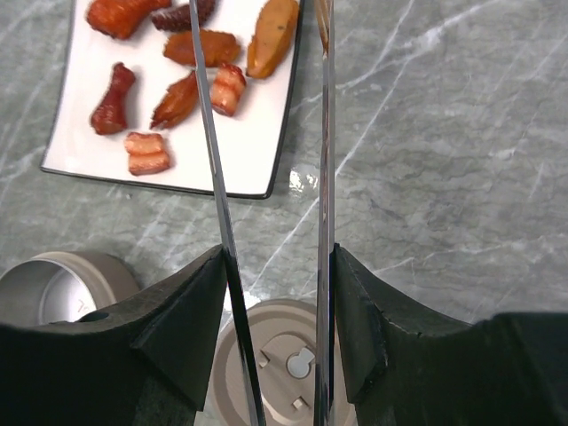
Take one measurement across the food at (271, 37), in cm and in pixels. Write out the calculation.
True size ≈ 2.8 cm
Edges: (255, 32), (289, 44)
Size in the image = √((289 − 255)² + (44 − 32)²) = 36 px
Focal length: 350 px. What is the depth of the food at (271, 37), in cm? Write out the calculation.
Depth = focal length × true size ÷ size in the image = 350 × 2.8 ÷ 36 = 27.2 cm
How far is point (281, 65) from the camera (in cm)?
27.2
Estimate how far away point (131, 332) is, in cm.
6.3
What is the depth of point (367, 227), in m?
0.266
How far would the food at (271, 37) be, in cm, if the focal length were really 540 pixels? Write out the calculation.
Depth = focal length × true size ÷ size in the image = 540 × 2.8 ÷ 36 = 42.0 cm
